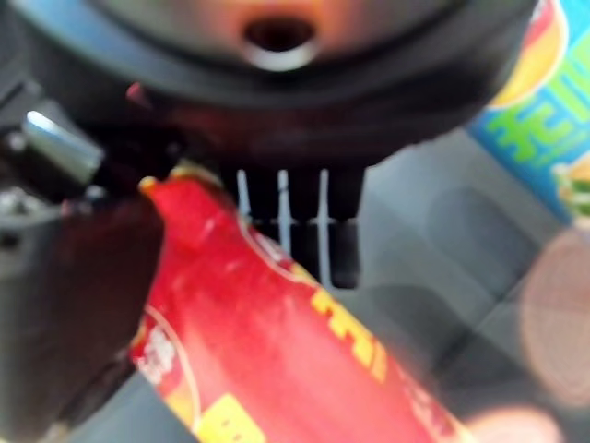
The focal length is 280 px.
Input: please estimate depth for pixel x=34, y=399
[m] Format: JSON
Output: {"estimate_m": 0.068}
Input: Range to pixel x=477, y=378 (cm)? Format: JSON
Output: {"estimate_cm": 16.6}
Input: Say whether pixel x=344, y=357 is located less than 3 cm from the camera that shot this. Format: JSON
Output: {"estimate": false}
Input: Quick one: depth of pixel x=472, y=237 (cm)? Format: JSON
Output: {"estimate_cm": 24.7}
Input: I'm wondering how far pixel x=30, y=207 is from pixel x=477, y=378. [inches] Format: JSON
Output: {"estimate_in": 8.6}
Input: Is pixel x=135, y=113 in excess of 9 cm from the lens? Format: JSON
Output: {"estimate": false}
